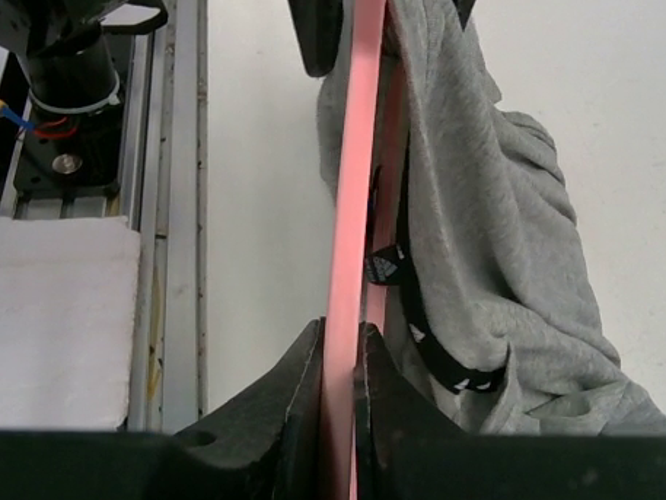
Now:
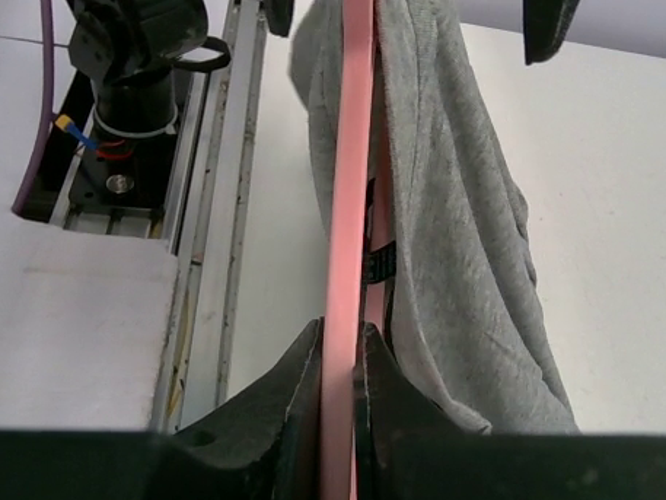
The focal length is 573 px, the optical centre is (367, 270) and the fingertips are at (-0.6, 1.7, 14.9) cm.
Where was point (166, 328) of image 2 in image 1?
[136, 308]
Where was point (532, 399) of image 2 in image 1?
[541, 340]
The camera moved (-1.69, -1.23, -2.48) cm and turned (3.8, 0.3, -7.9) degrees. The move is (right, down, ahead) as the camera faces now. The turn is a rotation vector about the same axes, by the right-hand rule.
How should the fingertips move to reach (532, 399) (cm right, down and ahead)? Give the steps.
Same point in image 1: (541, 340)
Lens distortion: small
Without the rotation = (541, 340) rotated by (-3.8, -0.3, 7.9) degrees = (526, 402)
Disparity in x = 526 − 532 = -6 px, too small to triangulate
Depth ≈ 27.7 cm
Right of the camera = (x − centre x) × depth ÷ focal length = (532 − 367) × 27.7 ÷ 573 = 8.0 cm
Down from the camera = (y − centre y) × depth ÷ focal length = (399 − 270) × 27.7 ÷ 573 = 6.2 cm
From the fingertips = (right, down, depth) − fingertips = (8.0, 6.2, 27.7) − (-0.6, 1.7, 14.9) = (8.6, 4.5, 12.8) cm
Between the fingers? no
